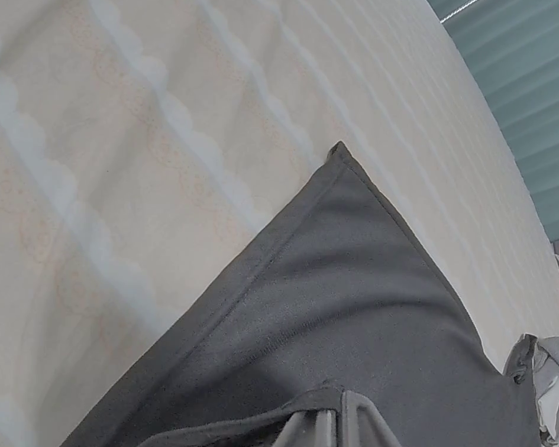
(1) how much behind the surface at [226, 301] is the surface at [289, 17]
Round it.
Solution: 12 cm
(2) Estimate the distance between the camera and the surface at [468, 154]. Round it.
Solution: 50 cm
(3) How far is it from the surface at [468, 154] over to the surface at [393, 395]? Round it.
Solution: 49 cm
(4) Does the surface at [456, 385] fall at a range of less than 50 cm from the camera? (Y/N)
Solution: Y
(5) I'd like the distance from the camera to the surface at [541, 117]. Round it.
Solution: 105 cm
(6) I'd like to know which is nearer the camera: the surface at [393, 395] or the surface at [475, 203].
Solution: the surface at [393, 395]
